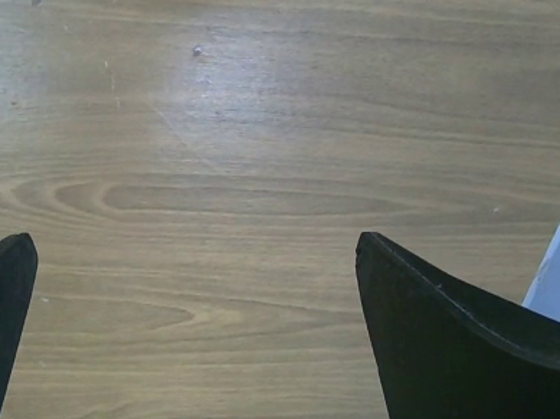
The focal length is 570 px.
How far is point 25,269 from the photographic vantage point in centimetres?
13.8

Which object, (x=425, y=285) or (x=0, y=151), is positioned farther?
(x=0, y=151)

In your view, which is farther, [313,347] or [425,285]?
[313,347]

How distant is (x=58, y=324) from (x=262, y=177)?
144 millimetres

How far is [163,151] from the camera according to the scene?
10.52 inches

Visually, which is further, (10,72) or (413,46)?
(413,46)

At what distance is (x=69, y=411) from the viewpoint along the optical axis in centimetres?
34.7

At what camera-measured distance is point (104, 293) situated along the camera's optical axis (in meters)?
0.30

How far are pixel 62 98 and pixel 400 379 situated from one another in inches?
7.63

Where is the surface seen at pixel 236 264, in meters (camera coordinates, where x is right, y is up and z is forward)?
(-0.024, -0.029, 0.310)

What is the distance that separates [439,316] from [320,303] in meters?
0.24

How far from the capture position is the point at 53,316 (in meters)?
0.31

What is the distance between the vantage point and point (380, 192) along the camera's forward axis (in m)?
0.30

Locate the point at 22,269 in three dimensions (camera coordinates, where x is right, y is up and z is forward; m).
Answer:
(-0.064, -0.015, 0.135)

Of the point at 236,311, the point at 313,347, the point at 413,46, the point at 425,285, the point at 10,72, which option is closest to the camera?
the point at 425,285

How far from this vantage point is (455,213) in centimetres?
31.7

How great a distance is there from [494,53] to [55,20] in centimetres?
20.0

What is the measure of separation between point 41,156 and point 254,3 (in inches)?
4.80

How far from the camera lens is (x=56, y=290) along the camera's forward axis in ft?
0.98

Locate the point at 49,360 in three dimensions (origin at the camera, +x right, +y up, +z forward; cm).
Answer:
(-13.5, -8.9, 32.4)

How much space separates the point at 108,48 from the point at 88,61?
1.1 cm

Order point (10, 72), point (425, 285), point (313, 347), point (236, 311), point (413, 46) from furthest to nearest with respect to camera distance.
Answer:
point (313, 347)
point (236, 311)
point (413, 46)
point (10, 72)
point (425, 285)

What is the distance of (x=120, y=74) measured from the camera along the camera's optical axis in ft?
0.80
